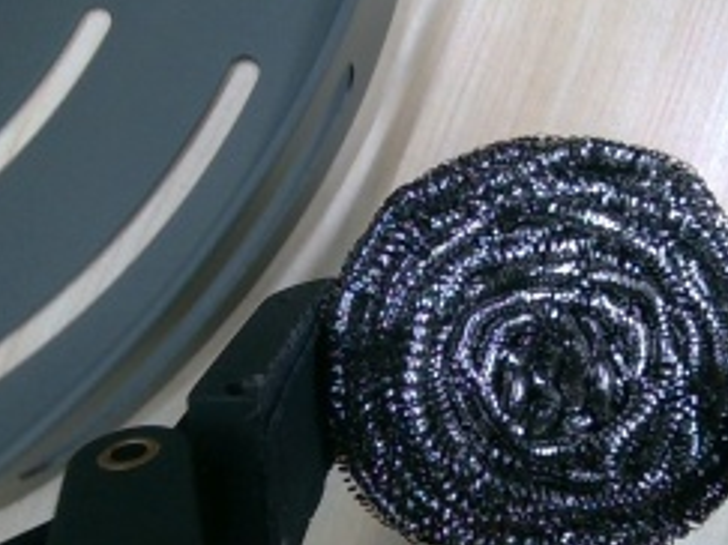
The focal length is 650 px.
How far are the scourer at (540, 357) and the spot at pixel (277, 112) from each other?
Answer: About 11.9 cm apart.
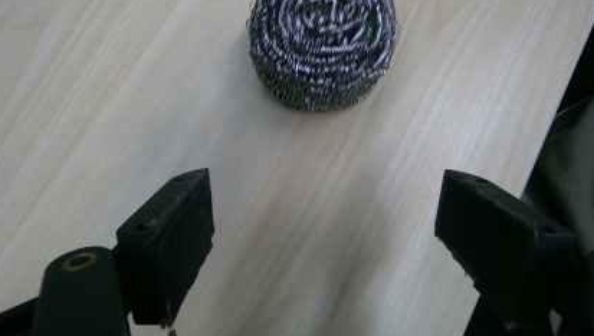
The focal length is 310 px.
How far are the spot at pixel (442, 69) and the steel scourer at (324, 50) from each other?
Answer: About 7.5 cm apart.
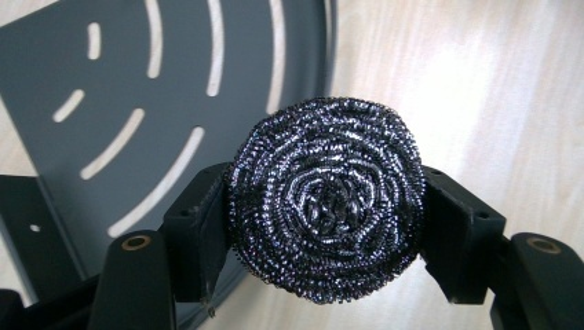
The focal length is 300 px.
How far are the scourer at (325, 200) and the spot at pixel (81, 255) from each other?
Answer: About 18.1 cm apart.
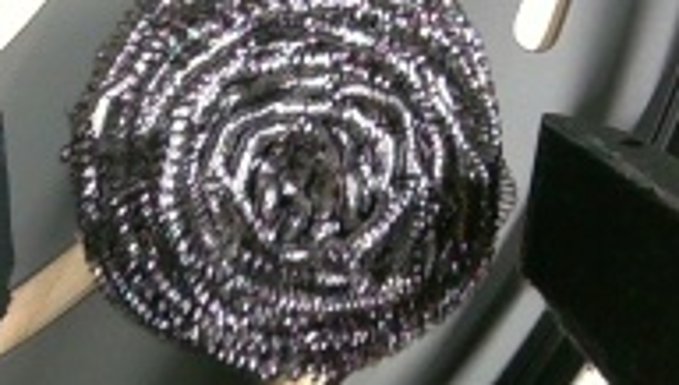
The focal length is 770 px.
How far are the round steel-wool scourer at (284, 157) and the spot at pixel (465, 160) from each other?
Answer: About 2.3 cm apart.
